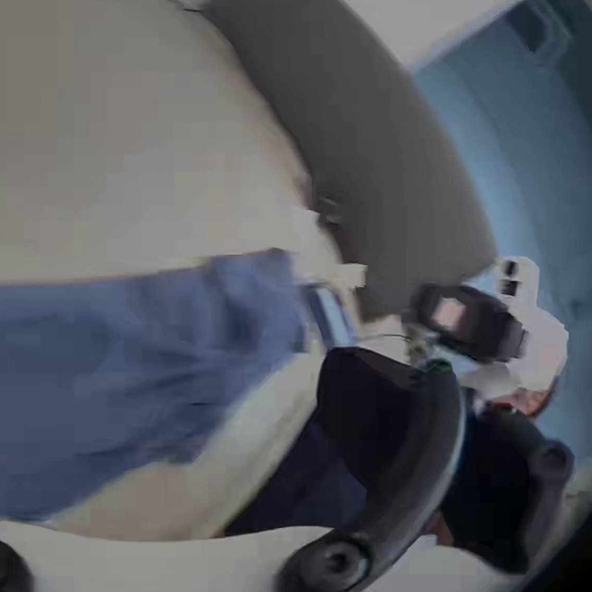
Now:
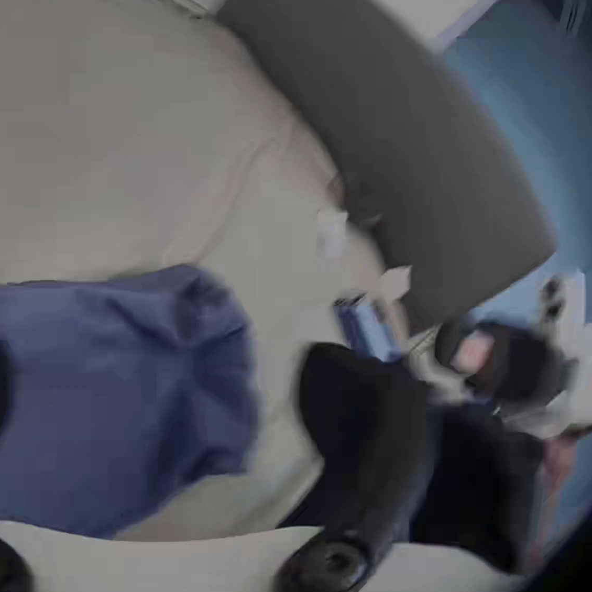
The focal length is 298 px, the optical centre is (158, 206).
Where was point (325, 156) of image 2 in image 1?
[294, 157]
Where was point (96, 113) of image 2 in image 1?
[126, 112]
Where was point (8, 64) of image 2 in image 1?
[44, 53]
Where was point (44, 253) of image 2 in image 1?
[108, 244]
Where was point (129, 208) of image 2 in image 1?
[163, 204]
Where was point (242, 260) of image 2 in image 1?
[242, 249]
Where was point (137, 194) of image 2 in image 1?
[167, 191]
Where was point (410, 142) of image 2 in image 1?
[373, 153]
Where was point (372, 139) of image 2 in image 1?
[338, 146]
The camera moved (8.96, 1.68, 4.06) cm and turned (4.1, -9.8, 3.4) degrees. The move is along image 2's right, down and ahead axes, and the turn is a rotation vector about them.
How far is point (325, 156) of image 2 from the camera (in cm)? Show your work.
In image 1: (294, 157)
Lens distortion: too large to triangulate
Estimated depth ~ 72.0 cm
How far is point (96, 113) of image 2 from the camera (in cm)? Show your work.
In image 1: (126, 112)
Lens distortion: small
Corrected for the turn = (126, 112) rotated by (-4.1, 9.8, -3.4) degrees = (172, 136)
Shift in x = 172 - 96 = 76 px
Pixels from centre = 172 - 158 = 14 px
Depth = (focal length * move right - pixels from centre * move ahead) / shift = (298 * 8.96 - 14 * 4.06) / 76 = (2670.08 - 56.84) / 76 = 2613.24 / 76 = 34.4 cm
